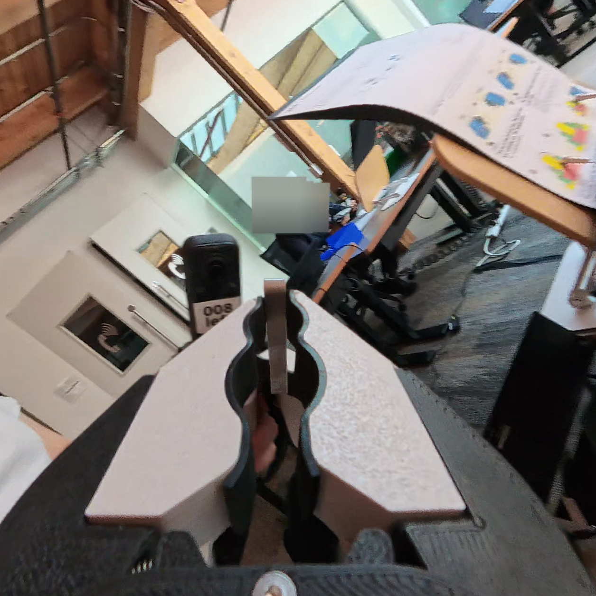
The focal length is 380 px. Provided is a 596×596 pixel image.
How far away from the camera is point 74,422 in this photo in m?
3.66

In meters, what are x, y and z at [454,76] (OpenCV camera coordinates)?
(0.191, -0.272, 0.513)

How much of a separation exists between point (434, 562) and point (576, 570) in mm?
21

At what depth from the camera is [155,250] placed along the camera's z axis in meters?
4.36

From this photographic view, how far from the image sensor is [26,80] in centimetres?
341.2

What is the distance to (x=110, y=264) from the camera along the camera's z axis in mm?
4117

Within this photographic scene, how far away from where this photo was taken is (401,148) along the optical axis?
8.915 feet

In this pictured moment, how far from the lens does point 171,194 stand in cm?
462.1

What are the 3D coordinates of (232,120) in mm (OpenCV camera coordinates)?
(-784, -2017, 4589)

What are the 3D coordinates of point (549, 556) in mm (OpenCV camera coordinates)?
(38, 40, 57)

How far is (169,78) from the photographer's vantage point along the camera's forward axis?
14.059ft

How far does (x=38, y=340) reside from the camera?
3.66 m

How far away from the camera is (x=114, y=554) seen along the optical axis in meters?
0.05
